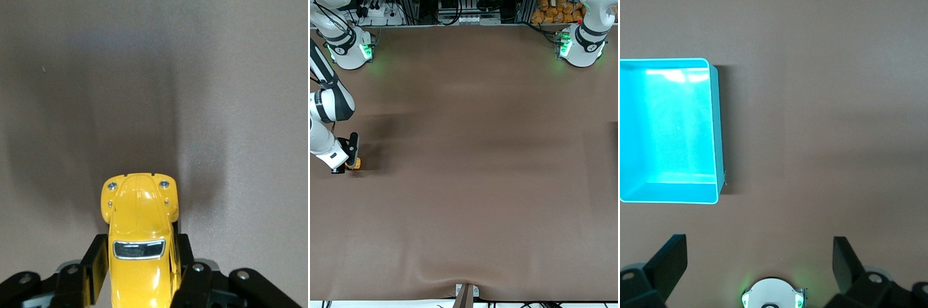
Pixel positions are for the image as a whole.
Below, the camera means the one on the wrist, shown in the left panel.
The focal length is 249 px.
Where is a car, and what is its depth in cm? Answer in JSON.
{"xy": [139, 254], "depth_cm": 12.9}
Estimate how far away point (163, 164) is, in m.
0.163
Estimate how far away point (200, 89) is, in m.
0.154
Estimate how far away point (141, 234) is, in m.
0.132
